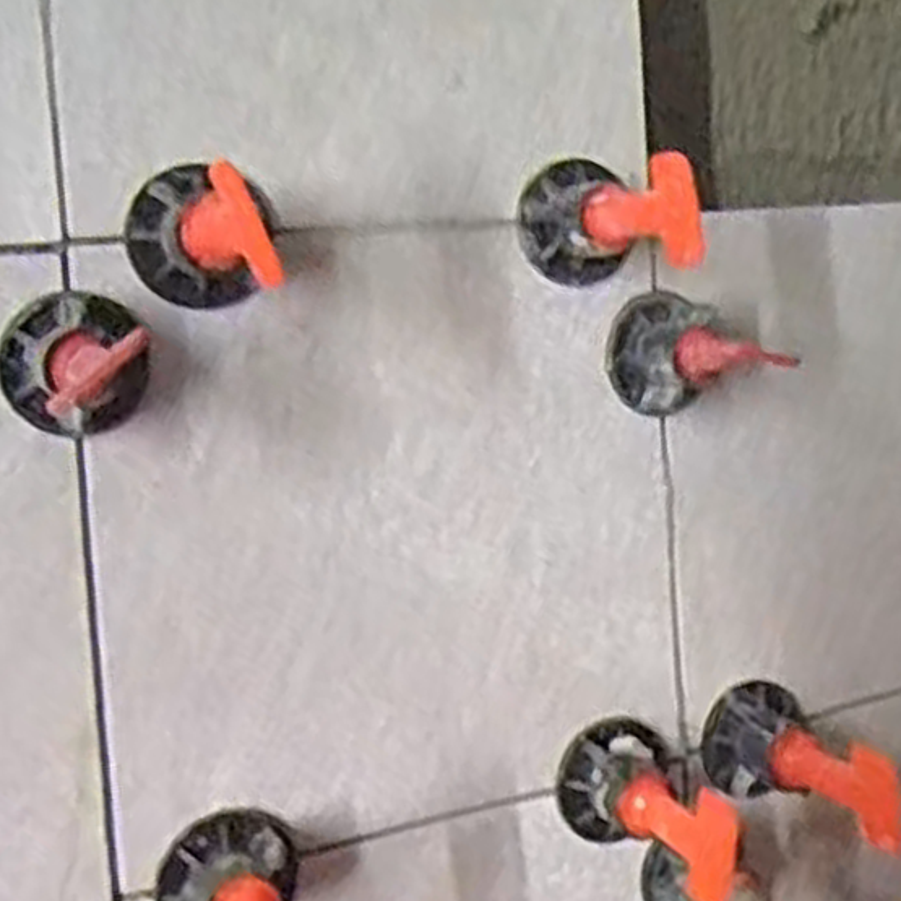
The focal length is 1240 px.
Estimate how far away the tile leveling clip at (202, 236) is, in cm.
26.7
